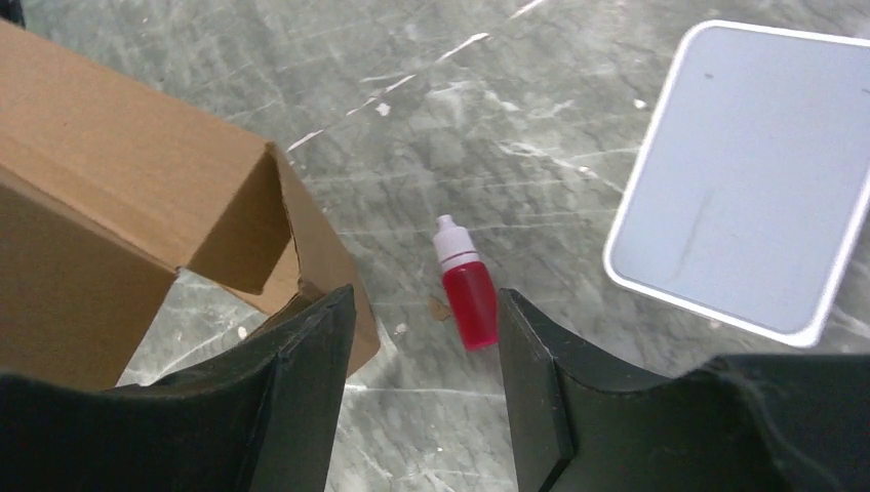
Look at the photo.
How far does the small red dropper bottle @ (466,281) extend at its longest?
A. 6 cm
B. 4 cm
C. 15 cm
D. 9 cm

A. 6 cm

I'd like to know the width of the small red dropper bottle @ (466,281). Give it in cm.

2 cm

Between the paper box @ (143,187) and the small red dropper bottle @ (466,281), how far is it?
A. 12 cm
B. 4 cm
C. 7 cm

A. 12 cm

Range to the small red dropper bottle @ (466,281)?
A. 11 cm
B. 18 cm

B. 18 cm

